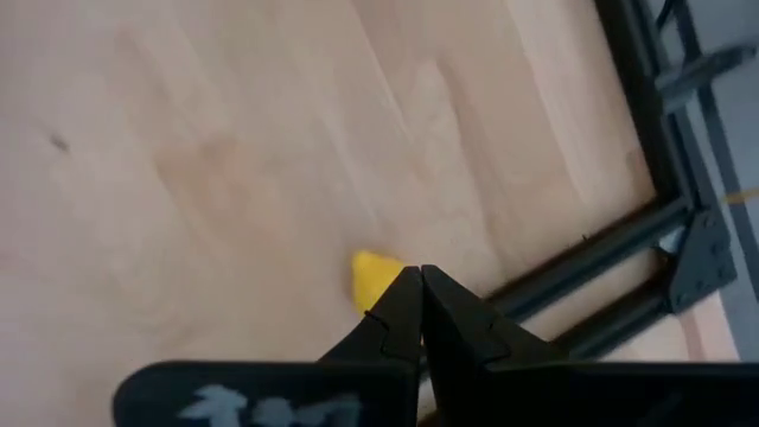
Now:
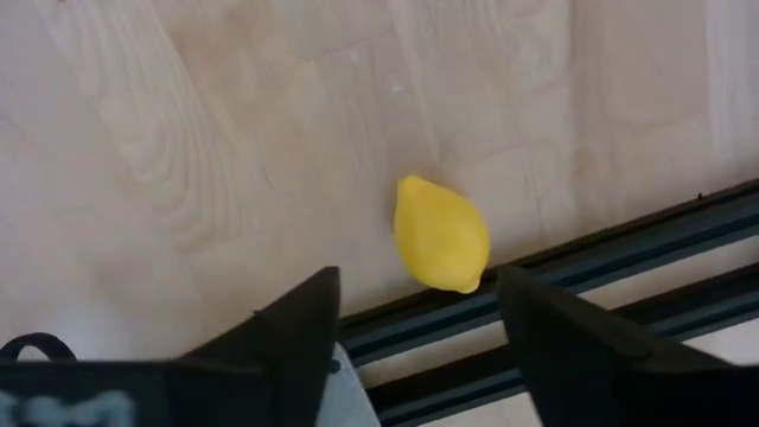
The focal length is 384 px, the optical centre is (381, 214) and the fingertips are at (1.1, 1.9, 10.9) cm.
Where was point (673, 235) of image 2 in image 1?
[572, 269]
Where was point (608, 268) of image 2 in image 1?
[533, 303]
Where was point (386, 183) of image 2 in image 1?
[341, 260]
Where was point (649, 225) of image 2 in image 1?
[555, 265]
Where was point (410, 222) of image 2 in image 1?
[366, 287]
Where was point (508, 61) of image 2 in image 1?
[421, 155]
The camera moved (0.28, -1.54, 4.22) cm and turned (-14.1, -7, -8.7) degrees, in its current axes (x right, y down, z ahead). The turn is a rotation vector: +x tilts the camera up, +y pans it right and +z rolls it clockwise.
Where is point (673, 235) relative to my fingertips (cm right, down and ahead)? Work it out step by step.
In image 1: (572, 269)
Lens distortion: small
Without the rotation = (572, 269) rotated by (14.1, 7, 8.7) degrees = (627, 208)
Disparity in x = 627 − 673 = -46 px
Pixels from centre = 627 − 381 = 246 px
Depth = (focal length × move right − pixels from centre × move ahead) ÷ disparity = (384 × 0.28 − 246 × 4.22) ÷ (-46) = (107.52 − 1038.12) ÷ (-46) = -930.6 ÷ (-46) = 20.2 cm
Right of the camera ≈ 15.5 cm
Down from the camera ≈ 1.1 cm
Offset = (right, down, depth) − fingertips = (15.5, 1.1, 20.2) − (1.1, 1.9, 10.9) = (14.4, -0.8, 9.3) cm
Between the fingers? no
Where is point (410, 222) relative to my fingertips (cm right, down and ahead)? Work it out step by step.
In image 1: (366, 287)
Lens distortion: small
Without the rotation = (366, 287) rotated by (14.1, 7, 8.7) degrees = (409, 192)
Disparity in y = 192 − 222 = -30 px
Pixels from centre = 192 − 214 = -22 px
Depth = (focal length × move down − pixels from centre × move ahead) ÷ disparity = (384 × (-1.54) − (-22) × 4.22) ÷ (-30) = (-591.36 − (-92.84)) ÷ (-30) = -498.52 ÷ (-30) = 16.6 cm
Right of the camera = (x − centre x) × depth ÷ focal length = (410 − 381) × 16.6 ÷ 384 = 1.3 cm
Down from the camera = (y − centre y) × depth ÷ focal length = (222 − 214) × 16.6 ÷ 384 = 0.3 cm
Offset = (right, down, depth) − fingertips = (1.3, 0.3, 16.6) − (1.1, 1.9, 10.9) = (0.2, -1.6, 5.7) cm
Between the fingers? no
